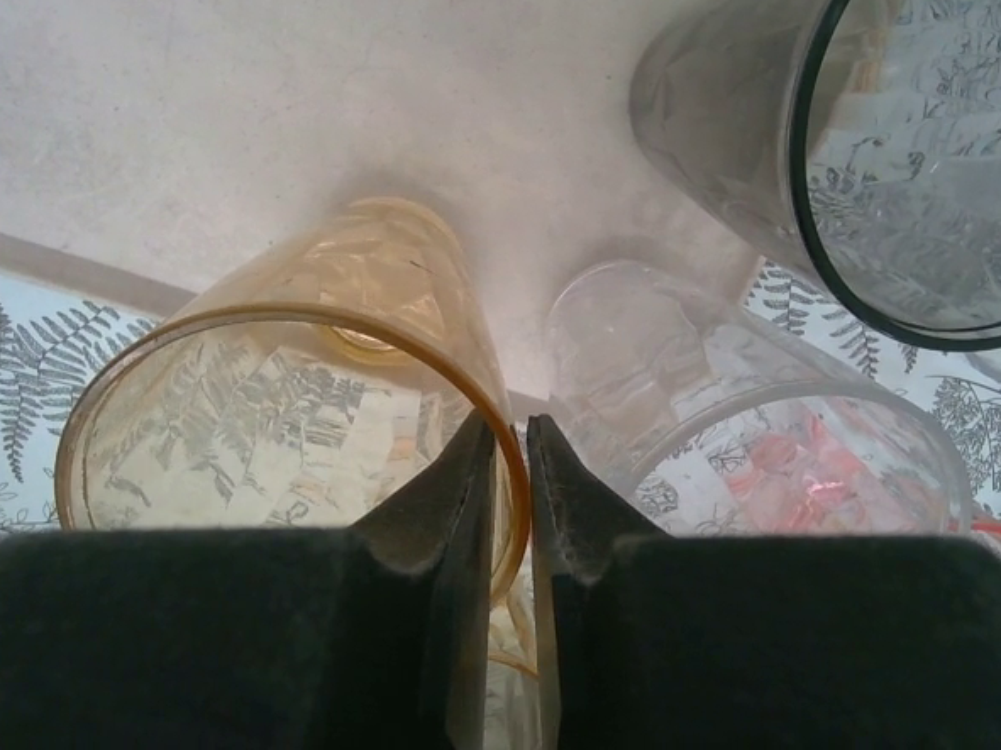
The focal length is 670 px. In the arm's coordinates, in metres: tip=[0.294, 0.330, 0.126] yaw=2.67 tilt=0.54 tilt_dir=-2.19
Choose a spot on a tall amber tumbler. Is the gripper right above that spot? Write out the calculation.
Tall amber tumbler: at (295, 397)
Where the gripper would land: (490, 295)
Error right in the image ≈ -0.061 m
Error up in the image ≈ -0.013 m
Image right, in the arm's axes = (cos(yaw), sin(yaw)) = (cos(2.67), sin(2.67)) = (-0.891, 0.454)
Image up, in the arm's axes = (-sin(yaw), cos(yaw)) = (-0.454, -0.891)
Move = error right × image right + error up × image up = -0.061 × (-0.891, 0.454) + (-0.013) × (-0.454, -0.891) = (0.060, -0.016) m
New position = tip + move = (0.294, 0.330) + (0.060, -0.016) = (0.354, 0.314) m
Length of the move = √(0.060² + (-0.016)²) = 0.062 m
Lined up (within 0.02 m)? 0.062 ≥ 0.02, so no
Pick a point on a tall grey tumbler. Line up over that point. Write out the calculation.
Tall grey tumbler: at (857, 124)
Where the gripper would land: (490, 295)
Error right in the image ≈ 0.139 m
Error up in the image ≈ 0.064 m
Image right, in the arm's axes = (cos(yaw), sin(yaw)) = (cos(2.67), sin(2.67)) = (-0.891, 0.454)
Image up, in the arm's axes = (-sin(yaw), cos(yaw)) = (-0.454, -0.891)
Move = error right × image right + error up × image up = 0.139 × (-0.891, 0.454) + 0.064 × (-0.454, -0.891) = (-0.153, 0.006) m
New position = tip + move = (0.294, 0.330) + (-0.153, 0.006) = (0.141, 0.336) m
Length of the move = √((-0.153)² + 0.006²) = 0.153 m
Lined up before the move (within 0.02 m)? 0.153 ≥ 0.02, so no
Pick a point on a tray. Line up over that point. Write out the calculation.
Tray: at (229, 73)
Where the gripper would land: (490, 295)
Error right in the image ≈ -0.086 m
Error up in the image ≈ 0.078 m
Image right, in the arm's axes = (cos(yaw), sin(yaw)) = (cos(2.67), sin(2.67)) = (-0.891, 0.454)
Image up, in the arm's axes = (-sin(yaw), cos(yaw)) = (-0.454, -0.891)
Move = error right × image right + error up × image up = -0.086 × (-0.891, 0.454) + 0.078 × (-0.454, -0.891) = (0.041, -0.109) m
New position = tip + move = (0.294, 0.330) + (0.041, -0.109) = (0.335, 0.221) m
Length of the move = √(0.041² + (-0.109)²) = 0.116 m
Lined up before the move (within 0.02 m)? 0.116 ≥ 0.02, so no
